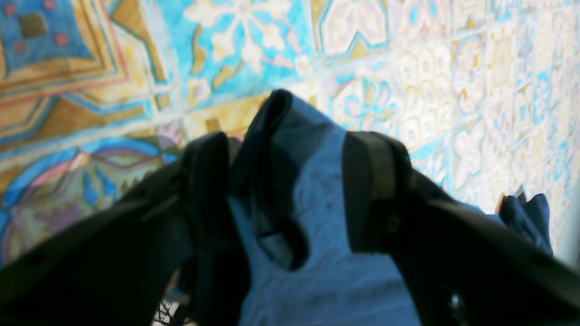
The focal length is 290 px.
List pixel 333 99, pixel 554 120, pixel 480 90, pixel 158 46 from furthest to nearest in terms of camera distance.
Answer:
pixel 554 120 → pixel 480 90 → pixel 333 99 → pixel 158 46

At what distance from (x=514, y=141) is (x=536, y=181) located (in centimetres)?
17.4

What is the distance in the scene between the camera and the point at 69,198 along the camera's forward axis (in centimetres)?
12.0

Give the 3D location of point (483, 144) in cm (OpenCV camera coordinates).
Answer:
(24.7, -2.3, 35.8)

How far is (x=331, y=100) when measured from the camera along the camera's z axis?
19.6cm

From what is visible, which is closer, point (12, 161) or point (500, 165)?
point (12, 161)

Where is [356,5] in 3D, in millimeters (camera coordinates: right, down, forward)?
(46, -110, 201)

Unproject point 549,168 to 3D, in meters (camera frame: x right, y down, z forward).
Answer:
(0.520, 0.011, 0.559)

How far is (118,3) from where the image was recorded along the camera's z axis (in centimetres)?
12.2

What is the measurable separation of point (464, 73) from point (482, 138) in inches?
3.86

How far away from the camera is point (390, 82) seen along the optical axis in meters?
0.23

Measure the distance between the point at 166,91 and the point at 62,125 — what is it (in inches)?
1.70

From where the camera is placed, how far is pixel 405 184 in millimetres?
79

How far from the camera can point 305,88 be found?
18.3 cm

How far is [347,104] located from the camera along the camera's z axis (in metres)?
0.21

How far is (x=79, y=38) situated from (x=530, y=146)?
23.93 inches

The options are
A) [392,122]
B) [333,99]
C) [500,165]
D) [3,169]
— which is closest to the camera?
[3,169]

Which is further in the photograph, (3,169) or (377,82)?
(377,82)

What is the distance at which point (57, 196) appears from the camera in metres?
0.12

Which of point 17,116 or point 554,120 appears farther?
point 554,120

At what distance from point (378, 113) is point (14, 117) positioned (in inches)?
8.33

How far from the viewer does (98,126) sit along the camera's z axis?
123mm

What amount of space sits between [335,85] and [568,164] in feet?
2.58
